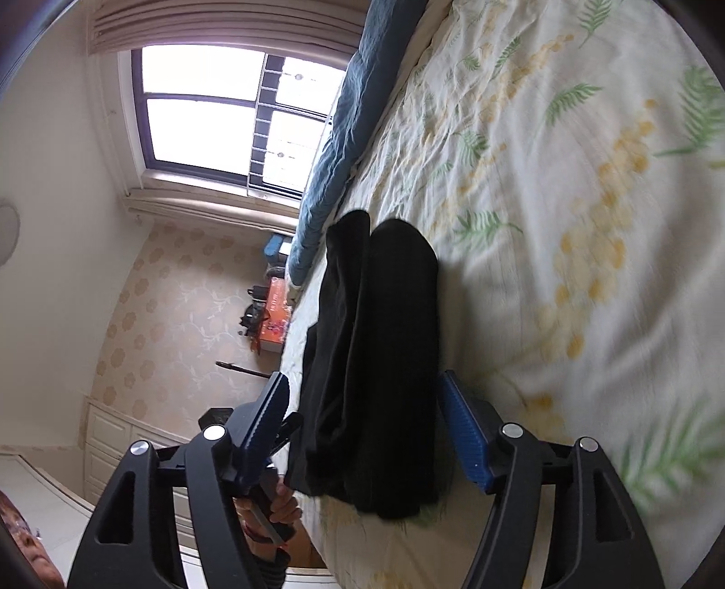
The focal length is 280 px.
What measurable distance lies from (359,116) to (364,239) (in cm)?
56.1

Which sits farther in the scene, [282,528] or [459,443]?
[282,528]

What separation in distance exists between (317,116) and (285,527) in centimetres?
195.4

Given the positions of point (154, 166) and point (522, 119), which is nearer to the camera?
point (522, 119)

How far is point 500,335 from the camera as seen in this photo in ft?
0.405

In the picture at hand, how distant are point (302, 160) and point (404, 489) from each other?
216.7 cm

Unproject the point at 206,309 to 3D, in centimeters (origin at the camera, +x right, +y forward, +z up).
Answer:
(-144.5, 232.0, -12.4)

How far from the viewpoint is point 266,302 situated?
2.220m

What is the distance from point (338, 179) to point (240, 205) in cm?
180.0

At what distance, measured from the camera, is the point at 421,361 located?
0.133 m

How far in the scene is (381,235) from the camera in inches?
6.59

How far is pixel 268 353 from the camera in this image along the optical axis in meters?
2.366

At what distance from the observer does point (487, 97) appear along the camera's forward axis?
0.180 metres

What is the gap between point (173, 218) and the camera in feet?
7.488

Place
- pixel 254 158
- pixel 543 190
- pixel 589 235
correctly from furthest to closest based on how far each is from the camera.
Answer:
pixel 254 158 → pixel 543 190 → pixel 589 235

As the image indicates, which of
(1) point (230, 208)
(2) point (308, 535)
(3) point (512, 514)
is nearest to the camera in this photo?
(3) point (512, 514)

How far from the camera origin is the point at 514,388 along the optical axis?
10.4cm

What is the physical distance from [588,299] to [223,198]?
100.10 inches

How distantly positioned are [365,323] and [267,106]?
6.211ft

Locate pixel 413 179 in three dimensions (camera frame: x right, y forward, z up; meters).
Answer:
(0.059, 0.307, 0.135)

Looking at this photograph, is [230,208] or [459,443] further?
[230,208]

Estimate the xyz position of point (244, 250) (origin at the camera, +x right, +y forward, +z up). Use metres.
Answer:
(-1.201, 2.668, 0.458)

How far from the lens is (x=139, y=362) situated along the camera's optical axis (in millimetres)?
1881
